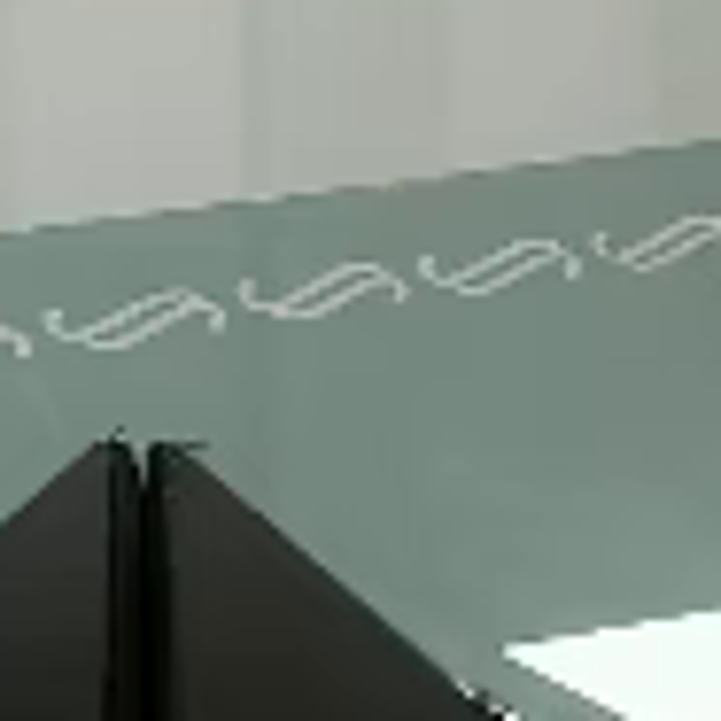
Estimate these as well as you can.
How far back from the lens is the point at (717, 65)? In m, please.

About 0.349 metres.

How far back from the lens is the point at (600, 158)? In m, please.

About 0.346 metres.

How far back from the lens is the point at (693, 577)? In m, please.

About 0.386 metres.

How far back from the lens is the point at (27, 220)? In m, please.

About 0.304 metres.

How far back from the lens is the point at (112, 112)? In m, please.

About 0.304 metres.

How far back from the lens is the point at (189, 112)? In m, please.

About 0.310 metres.

